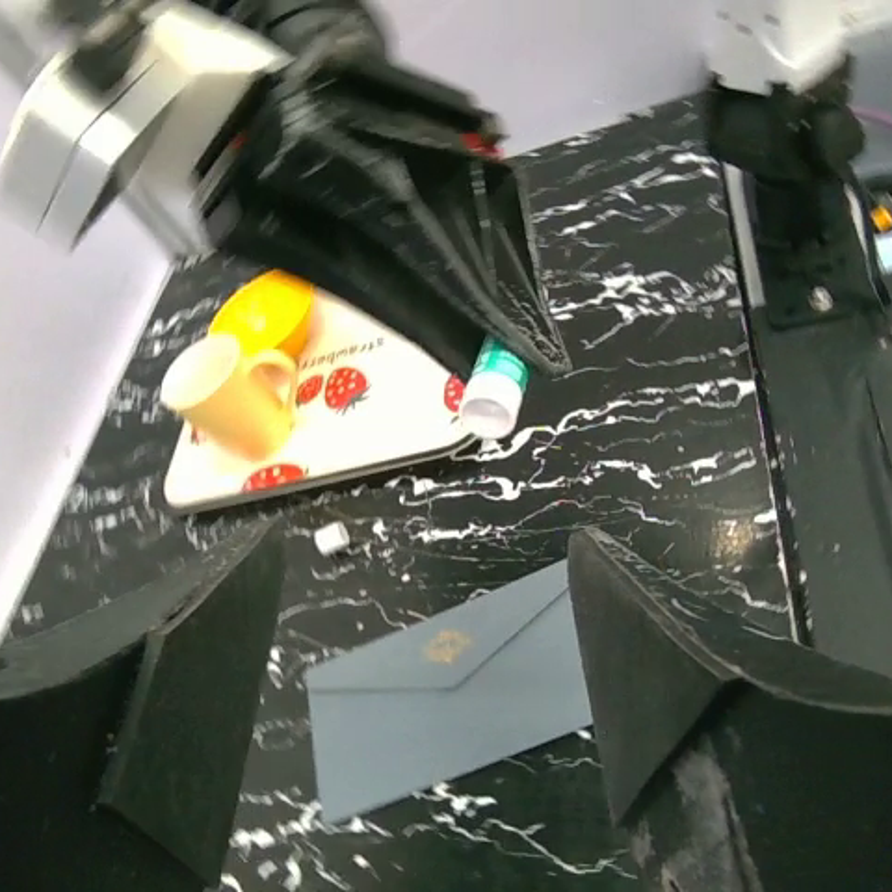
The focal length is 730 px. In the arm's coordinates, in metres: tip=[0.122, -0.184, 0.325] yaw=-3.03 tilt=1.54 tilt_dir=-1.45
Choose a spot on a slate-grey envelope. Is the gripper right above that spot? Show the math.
Slate-grey envelope: pixel (476, 686)
Spot straight below the gripper: (677, 837)
Error right in the image ≈ -0.108 m
Error up in the image ≈ 0.097 m
Image right, in the arm's axes = (cos(yaw), sin(yaw)) = (cos(-3.03), sin(-3.03)) = (-0.994, -0.111)
Image up, in the arm's axes = (-sin(yaw), cos(yaw)) = (0.111, -0.994)
Move = error right × image right + error up × image up = -0.108 × (-0.994, -0.111) + 0.097 × (0.111, -0.994) = (0.118, -0.084) m
Goal = tip + move = (0.122, -0.184) + (0.118, -0.084) = (0.240, -0.268) m
Distance to move = √(0.118² + (-0.084)²) = 0.145 m
Lined up (within 0.02 m)? 0.145 ≥ 0.02, so no
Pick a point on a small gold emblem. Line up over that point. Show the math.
Small gold emblem: pixel (452, 642)
Spot straight below the gripper: (677, 837)
Error right in the image ≈ -0.124 m
Error up in the image ≈ 0.130 m
Image right, in the arm's axes = (cos(yaw), sin(yaw)) = (cos(-3.03), sin(-3.03)) = (-0.994, -0.111)
Image up, in the arm's axes = (-sin(yaw), cos(yaw)) = (0.111, -0.994)
Move = error right × image right + error up × image up = -0.124 × (-0.994, -0.111) + 0.130 × (0.111, -0.994) = (0.138, -0.115) m
Goal = tip + move = (0.122, -0.184) + (0.138, -0.115) = (0.260, -0.299) m
Distance to move = √(0.138² + (-0.115)²) = 0.180 m
Lined up before moving (within 0.02 m)? 0.180 ≥ 0.02, so no
